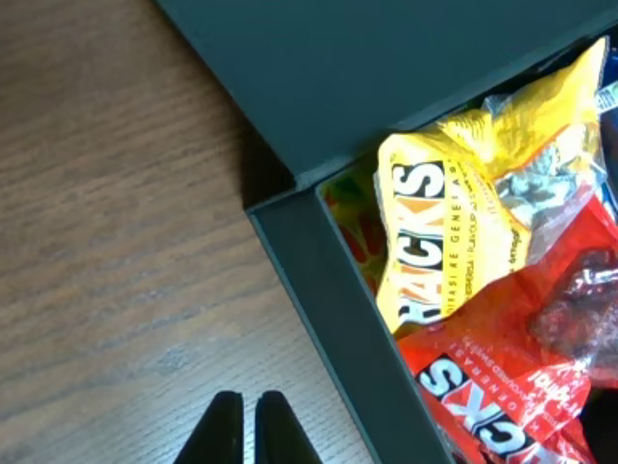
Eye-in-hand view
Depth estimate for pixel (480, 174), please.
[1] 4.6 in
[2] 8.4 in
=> [2]
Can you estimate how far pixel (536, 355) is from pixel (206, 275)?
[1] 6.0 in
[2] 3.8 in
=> [1]
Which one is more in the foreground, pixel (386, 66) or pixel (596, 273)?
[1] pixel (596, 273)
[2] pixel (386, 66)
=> [2]
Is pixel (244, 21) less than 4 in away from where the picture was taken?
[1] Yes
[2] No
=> [2]
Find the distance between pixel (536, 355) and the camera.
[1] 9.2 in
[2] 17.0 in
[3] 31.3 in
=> [1]
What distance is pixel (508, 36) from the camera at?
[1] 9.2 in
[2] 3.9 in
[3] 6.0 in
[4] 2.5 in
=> [1]
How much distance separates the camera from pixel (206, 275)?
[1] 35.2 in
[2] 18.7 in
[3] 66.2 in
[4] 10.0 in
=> [4]
